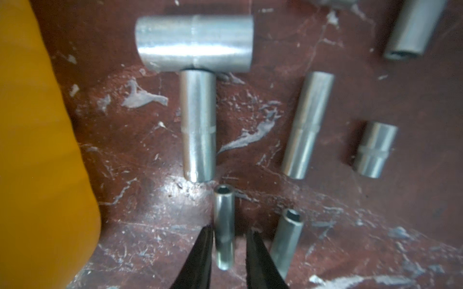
Before grasping the box located at x=37, y=150, should you move the gripper right?
A: Yes B: No
-> B: No
in gripper-cam coordinates, is the box located at x=37, y=150 an up move or a down move?
A: down B: up
-> B: up
